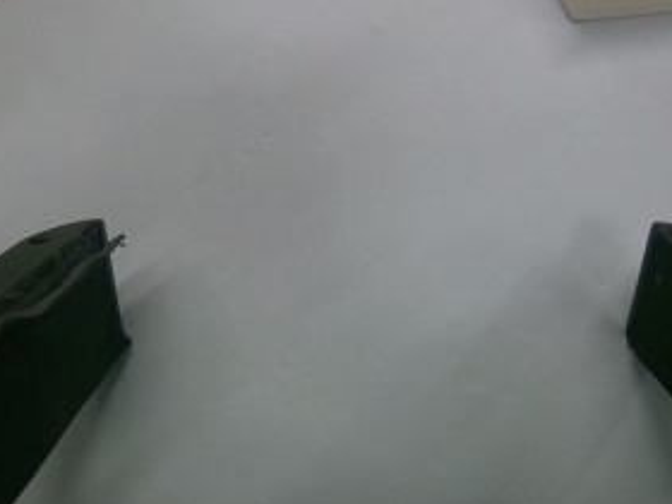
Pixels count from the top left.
Which of the spot at pixel x=346, y=3 and the spot at pixel x=483, y=445 is at the front, depth-wise?

The spot at pixel x=483, y=445.

In this image, which is closer: the spot at pixel x=274, y=152 or the spot at pixel x=22, y=457?

The spot at pixel x=22, y=457.

please estimate depth for the spot at pixel x=306, y=154
Give it in meters.

Roughly 0.112m.

Tell me the distance from the viewpoint to the spot at pixel x=126, y=330. Give it in meters.

Roughly 0.097m.

How far is the spot at pixel x=188, y=128 from where the picture was taken in meters?

Roughly 0.114m.

How far is the spot at pixel x=22, y=457 to the spot at pixel x=346, y=3 in meters?

Roughly 0.116m.

If I drew a straight line from the spot at pixel x=306, y=154 to the spot at pixel x=188, y=128, how long would it be in meters?

Roughly 0.027m.

Please estimate how far the spot at pixel x=483, y=445 lies from the spot at pixel x=126, y=330. Give it in meters.

Roughly 0.068m.

